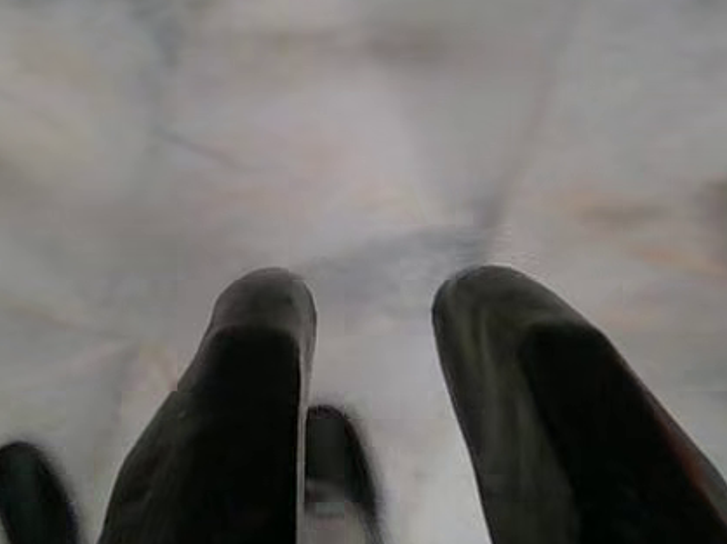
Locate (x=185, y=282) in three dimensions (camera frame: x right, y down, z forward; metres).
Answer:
(-0.159, 0.010, 0.617)

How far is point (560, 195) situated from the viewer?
613 mm

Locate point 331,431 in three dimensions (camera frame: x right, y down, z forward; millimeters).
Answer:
(-27, 132, 586)

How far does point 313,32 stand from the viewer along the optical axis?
24.49 inches

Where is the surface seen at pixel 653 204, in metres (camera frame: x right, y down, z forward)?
(0.240, -0.057, 0.612)

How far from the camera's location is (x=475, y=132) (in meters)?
0.617

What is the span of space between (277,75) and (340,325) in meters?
0.230

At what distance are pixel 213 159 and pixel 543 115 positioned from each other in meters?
0.290

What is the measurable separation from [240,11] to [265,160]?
14.1 centimetres

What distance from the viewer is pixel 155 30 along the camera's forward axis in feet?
2.050

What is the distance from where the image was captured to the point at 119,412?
2.010 feet

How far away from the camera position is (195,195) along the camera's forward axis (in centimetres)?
61.9

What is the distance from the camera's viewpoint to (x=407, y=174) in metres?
0.617

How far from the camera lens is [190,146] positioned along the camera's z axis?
2.035ft

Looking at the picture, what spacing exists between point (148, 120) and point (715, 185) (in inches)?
19.32

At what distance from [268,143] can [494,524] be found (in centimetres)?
56.4

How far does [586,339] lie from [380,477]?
1.835 ft

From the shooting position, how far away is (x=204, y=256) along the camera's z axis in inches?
24.29
